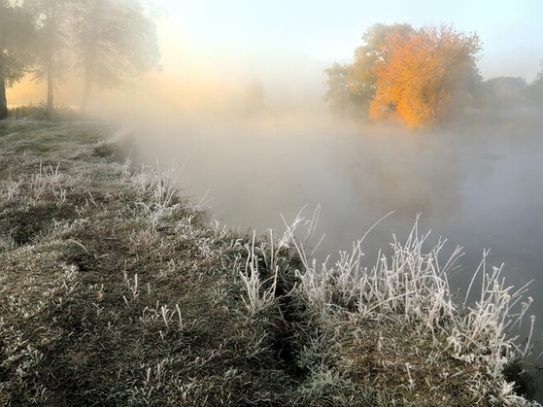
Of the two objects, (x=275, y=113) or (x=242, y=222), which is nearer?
(x=242, y=222)

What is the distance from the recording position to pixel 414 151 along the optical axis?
25.3 meters

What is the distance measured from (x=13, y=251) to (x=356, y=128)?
34861 millimetres

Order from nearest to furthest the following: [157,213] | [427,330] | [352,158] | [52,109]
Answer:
[427,330] < [157,213] < [352,158] < [52,109]

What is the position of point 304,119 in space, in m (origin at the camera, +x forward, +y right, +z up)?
(44.04, 3.74, 9.46)

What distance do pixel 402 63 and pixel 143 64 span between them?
22.0 meters

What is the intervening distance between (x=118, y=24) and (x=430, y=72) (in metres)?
25.2

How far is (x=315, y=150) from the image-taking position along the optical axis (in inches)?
927

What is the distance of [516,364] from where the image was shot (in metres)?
4.13

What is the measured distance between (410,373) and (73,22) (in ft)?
111

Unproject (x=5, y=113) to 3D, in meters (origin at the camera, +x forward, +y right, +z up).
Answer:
(18.56, -12.74, 4.32)

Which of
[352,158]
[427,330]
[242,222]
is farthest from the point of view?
[352,158]

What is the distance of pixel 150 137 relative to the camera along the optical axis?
69.2ft

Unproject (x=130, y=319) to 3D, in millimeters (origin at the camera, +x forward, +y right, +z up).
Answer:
(3714, -1347, -1105)

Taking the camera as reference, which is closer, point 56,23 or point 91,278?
point 91,278

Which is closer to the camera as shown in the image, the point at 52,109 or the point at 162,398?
the point at 162,398

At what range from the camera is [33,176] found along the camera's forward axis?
8.29 metres

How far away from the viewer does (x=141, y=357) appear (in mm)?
3281

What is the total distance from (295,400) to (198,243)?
9.03 ft

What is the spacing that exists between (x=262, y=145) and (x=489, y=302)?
2081 cm

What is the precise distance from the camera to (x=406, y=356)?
12.0 feet

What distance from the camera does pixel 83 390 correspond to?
291cm

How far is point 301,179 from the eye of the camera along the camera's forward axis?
1514 centimetres
